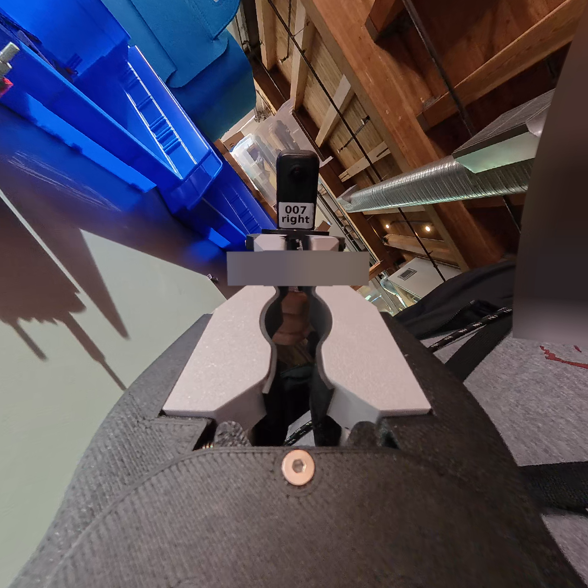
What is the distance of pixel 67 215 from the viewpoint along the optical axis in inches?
7.60

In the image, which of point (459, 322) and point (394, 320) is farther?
point (459, 322)

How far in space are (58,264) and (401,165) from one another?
169.90 inches

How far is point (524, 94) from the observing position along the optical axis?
232.1cm

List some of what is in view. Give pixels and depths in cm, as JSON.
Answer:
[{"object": "blue bins", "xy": [95, 112], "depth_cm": 23.0}]

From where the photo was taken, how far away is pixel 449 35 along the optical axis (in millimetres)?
2592

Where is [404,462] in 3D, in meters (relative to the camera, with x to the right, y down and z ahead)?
(0.021, 0.033, 0.051)

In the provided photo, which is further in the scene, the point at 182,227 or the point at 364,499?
the point at 182,227

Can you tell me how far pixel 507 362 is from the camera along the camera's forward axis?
0.183m

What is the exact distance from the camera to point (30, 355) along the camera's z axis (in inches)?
4.55

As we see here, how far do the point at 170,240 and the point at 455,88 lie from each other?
3.558 m

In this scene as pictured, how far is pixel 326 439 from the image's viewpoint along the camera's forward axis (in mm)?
189

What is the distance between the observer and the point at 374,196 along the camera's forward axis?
4574mm

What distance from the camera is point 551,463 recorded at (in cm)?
12.6

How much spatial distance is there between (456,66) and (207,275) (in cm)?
385.2

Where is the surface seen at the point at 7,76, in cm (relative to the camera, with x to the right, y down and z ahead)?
(-20.3, -15.5, 18.7)

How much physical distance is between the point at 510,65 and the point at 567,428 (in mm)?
3122

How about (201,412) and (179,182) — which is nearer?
(201,412)
